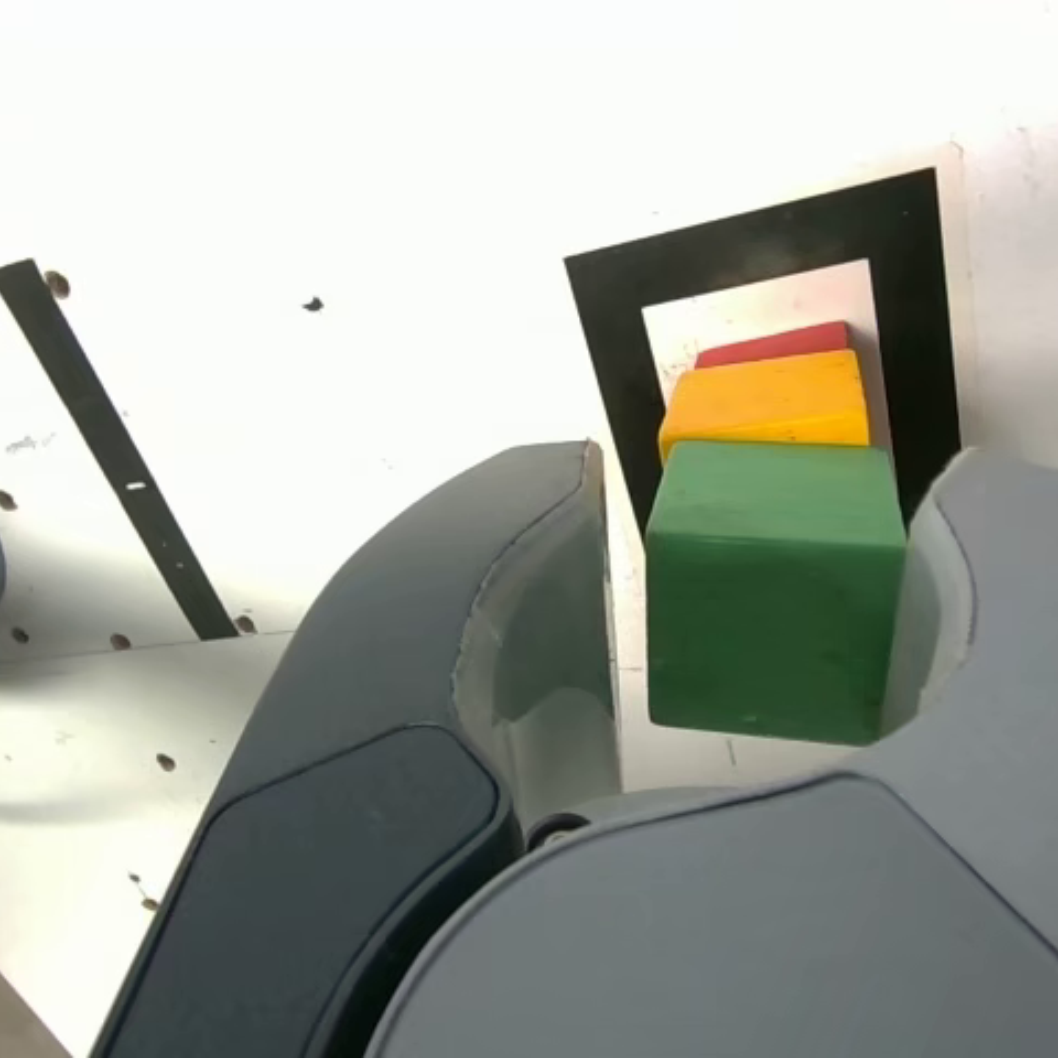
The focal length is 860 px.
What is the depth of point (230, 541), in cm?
31.4
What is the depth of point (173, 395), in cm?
28.9
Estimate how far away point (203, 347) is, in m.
0.277
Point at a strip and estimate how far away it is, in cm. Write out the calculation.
Pixel: (20, 285)
Edge pixels: (10, 266), (220, 638)
Size in the image = √((220 − 10)² + (638 − 266)²) = 427 px
Physical size ≈ 14.9 cm
Distance = focal length × physical size ÷ size in the image = 860 × 14.9 ÷ 427 = 30.0 cm
